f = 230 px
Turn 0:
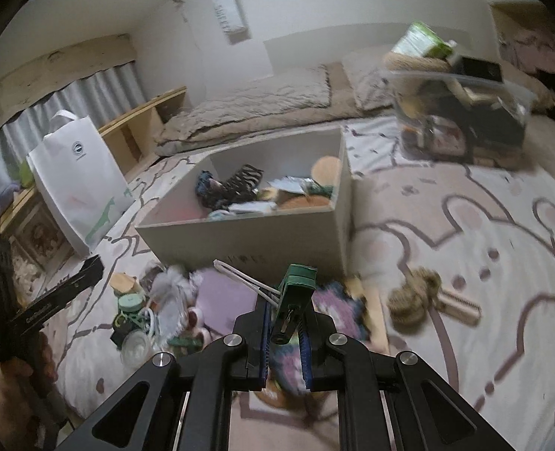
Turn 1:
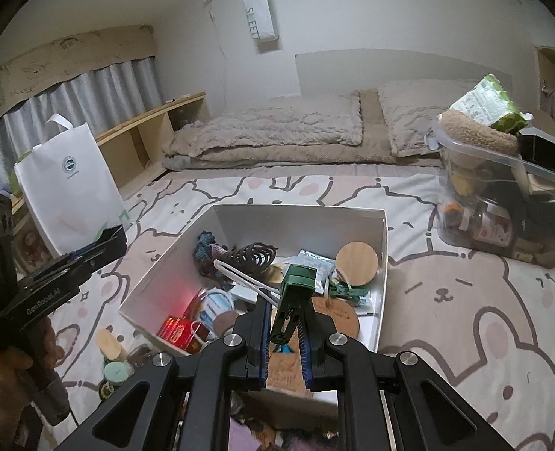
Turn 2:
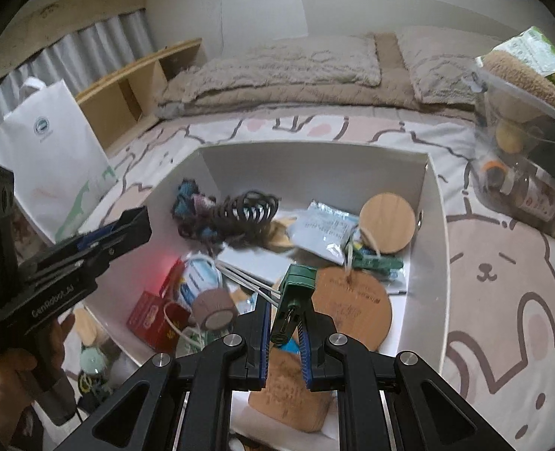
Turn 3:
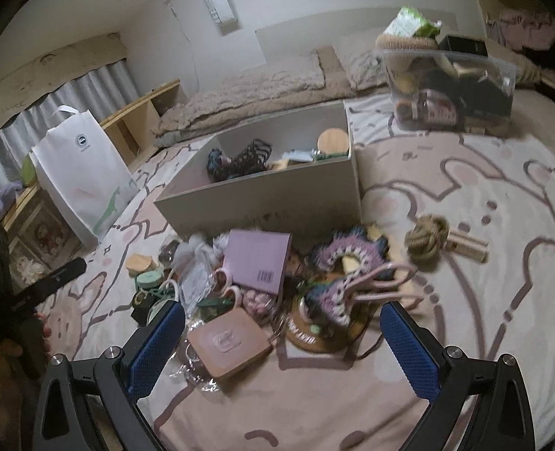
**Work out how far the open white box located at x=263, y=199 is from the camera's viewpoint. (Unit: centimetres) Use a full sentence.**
The range from the camera to the open white box located at x=263, y=199 is 28.9cm.

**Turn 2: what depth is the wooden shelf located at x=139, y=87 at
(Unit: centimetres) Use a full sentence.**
Along the camera's viewing axis, the wooden shelf located at x=139, y=87 is 83.8cm out.

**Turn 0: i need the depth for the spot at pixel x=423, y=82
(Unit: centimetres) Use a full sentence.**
The range from the camera to the spot at pixel x=423, y=82 is 33.2cm.

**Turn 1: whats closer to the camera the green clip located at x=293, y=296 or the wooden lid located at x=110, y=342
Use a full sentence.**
Of the wooden lid located at x=110, y=342 and the green clip located at x=293, y=296, the one nearer the lens is the green clip.

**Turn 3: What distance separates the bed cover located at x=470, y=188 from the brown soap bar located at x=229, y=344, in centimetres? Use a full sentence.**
The distance of the bed cover located at x=470, y=188 from the brown soap bar located at x=229, y=344 is about 41.4cm.

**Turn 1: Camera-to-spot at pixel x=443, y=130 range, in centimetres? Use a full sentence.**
The camera sees the spot at pixel x=443, y=130 at a depth of 30.2cm.

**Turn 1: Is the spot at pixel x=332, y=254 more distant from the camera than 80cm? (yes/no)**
No.

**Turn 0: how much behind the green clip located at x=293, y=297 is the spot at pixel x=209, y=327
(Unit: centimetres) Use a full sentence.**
With the green clip located at x=293, y=297 set to zero depth, the spot at pixel x=209, y=327 sits at 16.7cm.

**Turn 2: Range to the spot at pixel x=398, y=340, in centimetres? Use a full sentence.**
The spot at pixel x=398, y=340 appears at a camera distance of 18.4cm.

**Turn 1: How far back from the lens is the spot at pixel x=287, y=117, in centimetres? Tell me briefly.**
The depth of the spot at pixel x=287, y=117 is 82.3cm.

